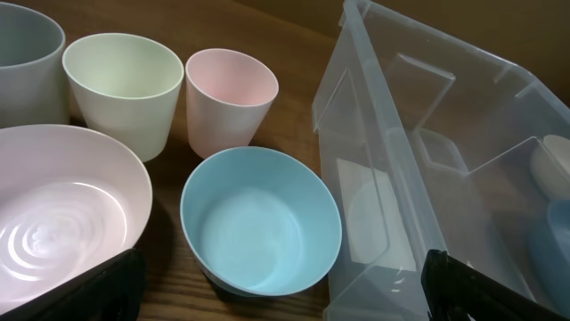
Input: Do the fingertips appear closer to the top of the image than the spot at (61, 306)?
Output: yes
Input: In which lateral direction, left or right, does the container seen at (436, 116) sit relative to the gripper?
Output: right
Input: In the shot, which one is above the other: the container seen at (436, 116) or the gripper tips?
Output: the container seen at (436, 116)
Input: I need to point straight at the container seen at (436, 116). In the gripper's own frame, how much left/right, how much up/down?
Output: right by 22.4 cm, down by 5.6 cm
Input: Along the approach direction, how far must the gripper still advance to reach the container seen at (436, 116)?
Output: 34.3 cm
